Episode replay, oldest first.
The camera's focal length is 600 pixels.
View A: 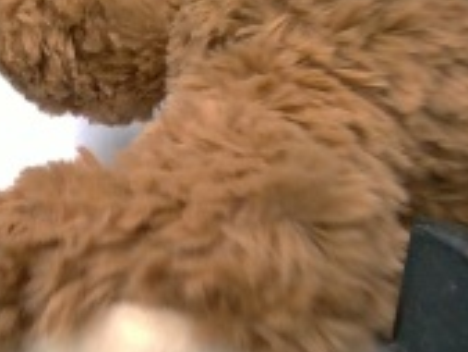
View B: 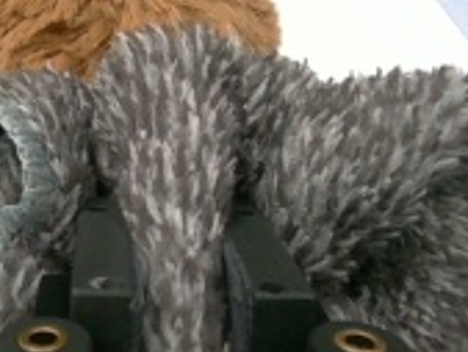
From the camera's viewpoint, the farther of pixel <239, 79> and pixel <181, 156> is pixel <239, 79>.
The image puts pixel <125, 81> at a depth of 11.3 cm.
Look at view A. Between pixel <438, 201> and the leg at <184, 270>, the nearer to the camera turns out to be the leg at <184, 270>.
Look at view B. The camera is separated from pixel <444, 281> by 10.5 cm.
